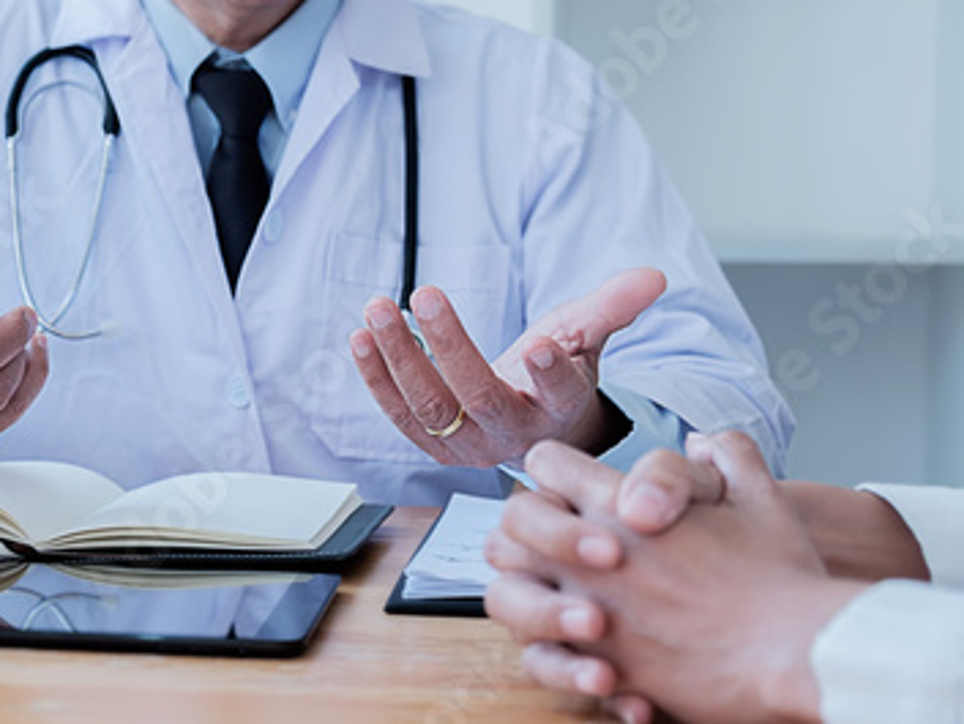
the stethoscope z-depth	1.40 m
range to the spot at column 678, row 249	1.42 m
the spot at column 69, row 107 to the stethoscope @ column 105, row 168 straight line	0.06 m
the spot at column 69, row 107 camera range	1.44 m
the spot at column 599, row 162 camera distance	1.46 m
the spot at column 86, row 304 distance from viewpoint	1.41 m
